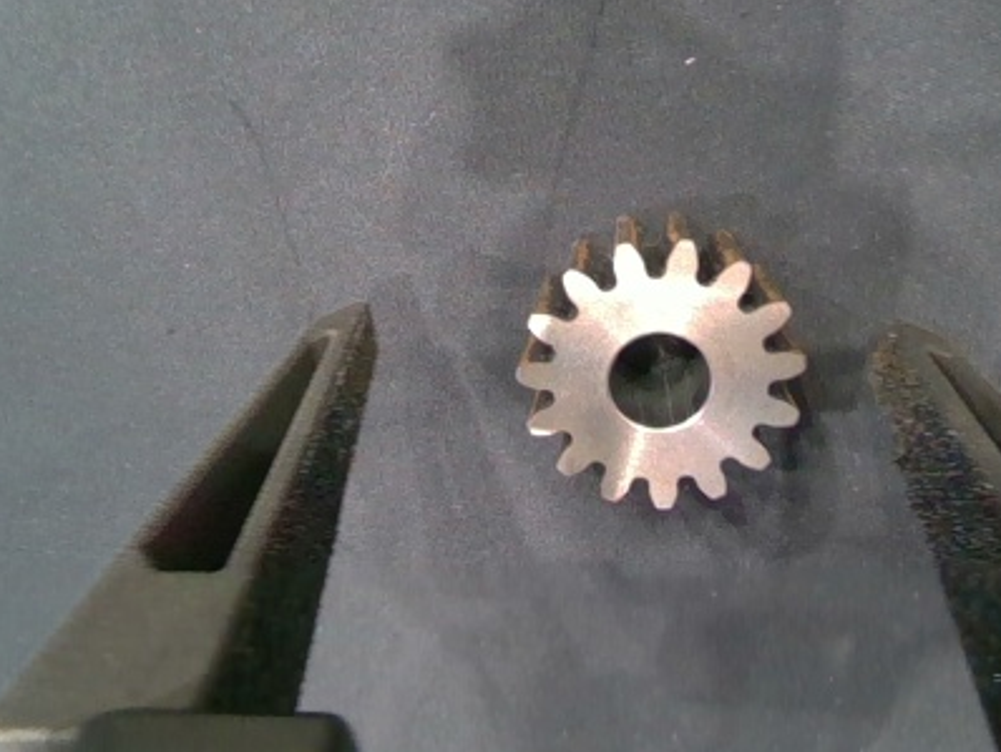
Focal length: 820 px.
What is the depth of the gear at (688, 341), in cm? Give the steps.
True span: about 3.8 cm
Opposite edges: (568, 435), (769, 279)
Span in the image = sqrt((769 - 568)^2 + (435 - 279)^2) = 254 px
Depth = focal length * true span / span in the image = 820 * 3.8 / 254 = 12.3 cm
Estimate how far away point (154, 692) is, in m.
0.06
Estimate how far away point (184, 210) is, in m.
0.14
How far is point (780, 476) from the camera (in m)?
0.15
